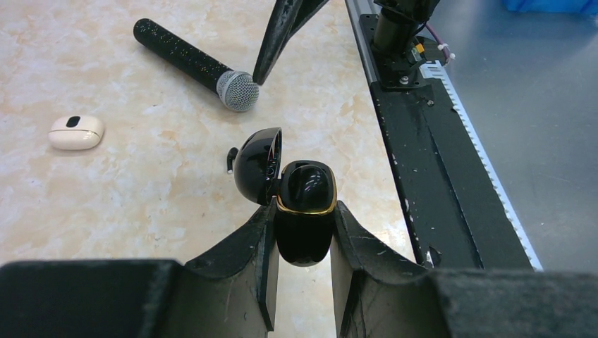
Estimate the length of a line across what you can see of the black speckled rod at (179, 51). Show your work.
Physical span ≈ 3.7 cm
Edges: (172, 64), (186, 42)
Apparent span = √((186 - 172)² + (64 - 42)²) = 26 px
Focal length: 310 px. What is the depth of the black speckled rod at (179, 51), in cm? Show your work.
Distance from the camera = focal length · physical span / apparent span = 310 · 3.7 / 26 = 44.1 cm
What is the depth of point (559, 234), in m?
0.340
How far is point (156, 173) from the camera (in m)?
0.350
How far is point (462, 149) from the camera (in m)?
0.399
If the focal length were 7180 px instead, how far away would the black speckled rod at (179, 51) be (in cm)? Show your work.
Distance from the camera = focal length · physical span / apparent span = 7180 · 3.7 / 26 = 1021.8 cm
